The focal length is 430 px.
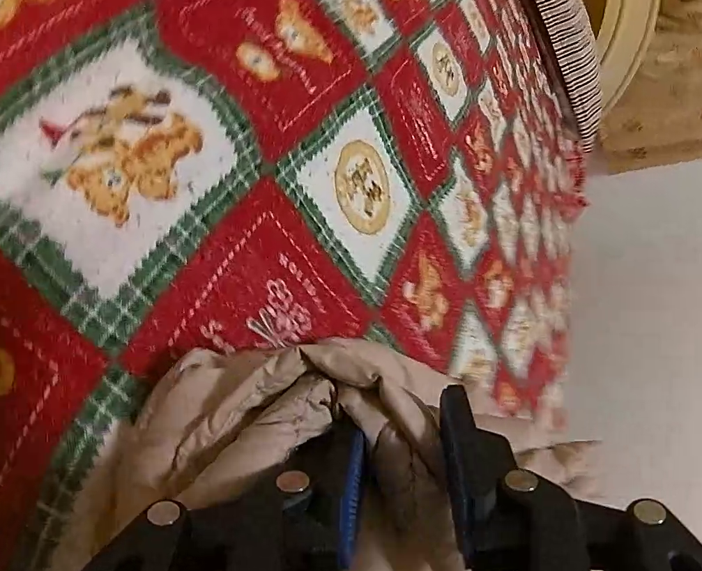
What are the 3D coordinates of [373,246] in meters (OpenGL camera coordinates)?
(0.011, 0.020, -0.218)

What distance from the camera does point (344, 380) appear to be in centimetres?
11.5

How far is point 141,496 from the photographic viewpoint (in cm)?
9.1

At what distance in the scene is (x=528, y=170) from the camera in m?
0.566

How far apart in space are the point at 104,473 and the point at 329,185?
148 mm

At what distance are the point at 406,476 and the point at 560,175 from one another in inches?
36.63

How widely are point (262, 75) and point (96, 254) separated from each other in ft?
0.332

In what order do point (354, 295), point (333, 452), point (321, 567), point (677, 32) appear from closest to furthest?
point (321, 567), point (333, 452), point (354, 295), point (677, 32)

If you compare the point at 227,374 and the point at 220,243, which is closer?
the point at 227,374

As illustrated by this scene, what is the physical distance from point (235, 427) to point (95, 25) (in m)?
0.129

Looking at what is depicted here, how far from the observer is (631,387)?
4.225 ft

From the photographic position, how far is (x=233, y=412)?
0.109 m

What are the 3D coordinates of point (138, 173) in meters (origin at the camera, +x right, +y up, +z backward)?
(-0.065, 0.033, -0.115)

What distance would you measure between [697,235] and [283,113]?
2.036 m

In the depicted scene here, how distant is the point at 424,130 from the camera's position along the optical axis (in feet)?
0.918

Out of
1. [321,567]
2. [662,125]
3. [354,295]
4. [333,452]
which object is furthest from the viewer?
[662,125]

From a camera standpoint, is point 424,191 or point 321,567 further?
point 424,191

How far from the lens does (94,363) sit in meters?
0.099

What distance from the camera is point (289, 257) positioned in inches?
6.56

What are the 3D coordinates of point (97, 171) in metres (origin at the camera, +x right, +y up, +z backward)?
(-0.073, 0.032, -0.103)

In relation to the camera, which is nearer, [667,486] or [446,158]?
[446,158]

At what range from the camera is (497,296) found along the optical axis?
385mm

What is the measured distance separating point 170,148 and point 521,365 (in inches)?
16.73
